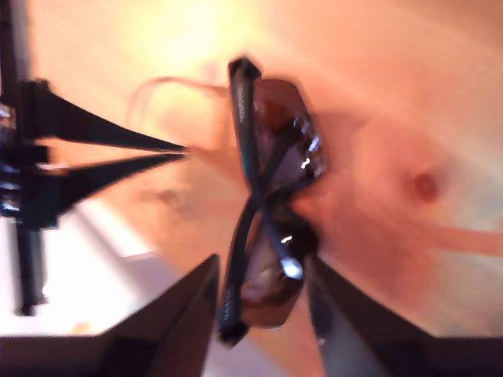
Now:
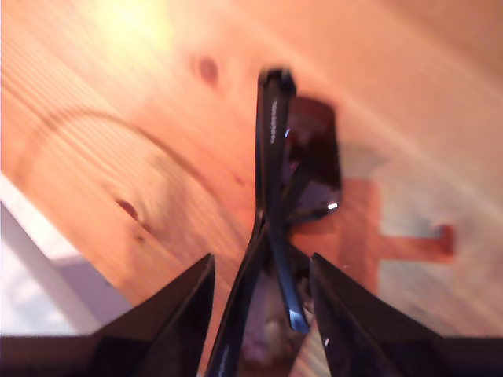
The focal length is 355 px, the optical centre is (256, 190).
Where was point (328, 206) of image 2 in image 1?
[315, 172]
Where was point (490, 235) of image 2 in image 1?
[472, 177]
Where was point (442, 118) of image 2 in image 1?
[411, 73]
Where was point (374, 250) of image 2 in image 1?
[364, 206]
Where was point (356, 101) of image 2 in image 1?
[331, 73]
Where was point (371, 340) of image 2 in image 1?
on the gripper
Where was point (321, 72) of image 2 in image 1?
[298, 53]
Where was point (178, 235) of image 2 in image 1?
[198, 214]
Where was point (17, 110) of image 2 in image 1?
hidden
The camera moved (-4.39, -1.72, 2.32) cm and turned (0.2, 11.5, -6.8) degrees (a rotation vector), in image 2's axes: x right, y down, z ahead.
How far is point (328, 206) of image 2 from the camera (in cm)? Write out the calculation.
Match in image 1: (315, 172)
Lens distortion: small
Corrected for the turn = (315, 172) rotated by (-0.2, -11.5, 6.8) degrees = (245, 176)
Parallax in x = 245 - 328 = -83 px
Pixels from centre = 245 - 256 = -11 px
Depth = (focal length * move right - pixels from centre * move ahead) / parallax = (355 * (-4.39) - (-11) * 2.32) / (-83) = (-1558.45 - (-25.52)) / (-83) = -1532.93 / (-83) = 18.5 cm
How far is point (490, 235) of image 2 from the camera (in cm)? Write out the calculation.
Match in image 1: (472, 177)
Lens distortion: small
Corrected for the turn = (472, 177) rotated by (-0.2, -11.5, 6.8) degrees = (384, 199)
Parallax in x = 384 - 490 = -106 px
Pixels from centre = 384 - 256 = 128 px
Depth = (focal length * move right - pixels from centre * move ahead) / parallax = (355 * (-4.39) - 128 * 2.32) / (-106) = (-1558.45 - 296.96) / (-106) = -1855.41 / (-106) = 17.5 cm
